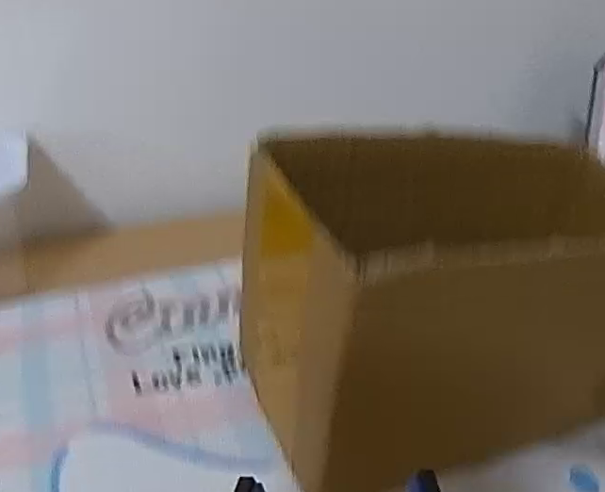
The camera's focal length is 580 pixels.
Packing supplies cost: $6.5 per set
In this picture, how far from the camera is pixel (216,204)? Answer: About 0.44 metres.
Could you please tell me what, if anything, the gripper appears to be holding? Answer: The gripper doesn't appear to be holding anything, as only two dark tips show at the bottom edge of the photo.
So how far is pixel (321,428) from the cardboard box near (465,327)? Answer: About 0.06 metres.
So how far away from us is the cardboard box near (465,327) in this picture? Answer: About 0.18 metres.
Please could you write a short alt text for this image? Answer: A blurry close-up of an open brown cardboard box on a pastel-patterned surface in front of a pale wall.
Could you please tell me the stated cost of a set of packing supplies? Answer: The stated cost is $6.5 per set.
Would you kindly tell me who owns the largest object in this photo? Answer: I'm sorry, but I can't tell who owns it from a photo.
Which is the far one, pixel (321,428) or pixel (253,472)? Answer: Pixel (253,472).
